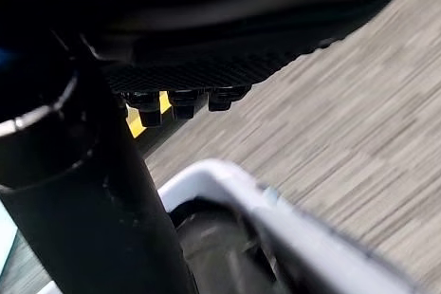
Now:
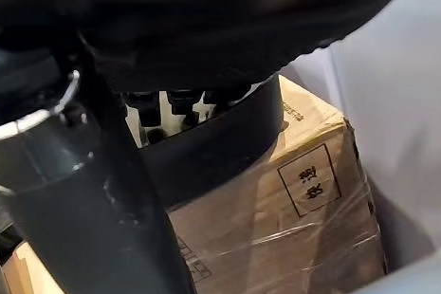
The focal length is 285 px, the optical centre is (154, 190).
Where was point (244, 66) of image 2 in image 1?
on the gripper
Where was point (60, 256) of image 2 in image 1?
on the gripper
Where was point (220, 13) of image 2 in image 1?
on the gripper
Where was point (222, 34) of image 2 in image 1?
on the gripper
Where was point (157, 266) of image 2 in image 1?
on the gripper
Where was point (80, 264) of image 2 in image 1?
on the gripper
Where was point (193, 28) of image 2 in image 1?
on the gripper
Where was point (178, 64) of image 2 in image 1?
on the gripper
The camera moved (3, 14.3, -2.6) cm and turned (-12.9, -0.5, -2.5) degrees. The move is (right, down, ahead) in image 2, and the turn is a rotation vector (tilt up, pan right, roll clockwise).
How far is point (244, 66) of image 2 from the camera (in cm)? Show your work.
Match in image 1: it moves with the camera, so can't triangulate
Estimated depth: about 7.0 cm
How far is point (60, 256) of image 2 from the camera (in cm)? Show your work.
Match in image 1: it moves with the camera, so can't triangulate
Estimated depth: about 6.4 cm
